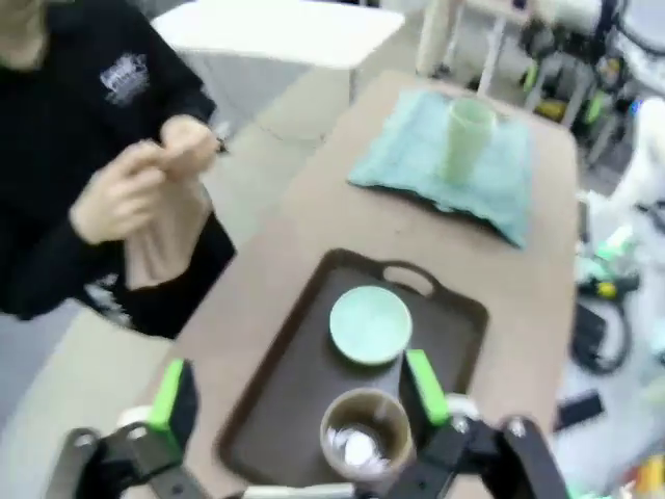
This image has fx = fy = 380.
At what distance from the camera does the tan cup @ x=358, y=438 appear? Around 18.7 inches
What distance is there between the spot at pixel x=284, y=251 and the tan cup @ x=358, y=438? Around 13.3 inches
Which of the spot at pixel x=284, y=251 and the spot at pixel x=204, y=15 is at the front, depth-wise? The spot at pixel x=284, y=251
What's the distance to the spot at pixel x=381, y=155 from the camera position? Around 30.5 inches
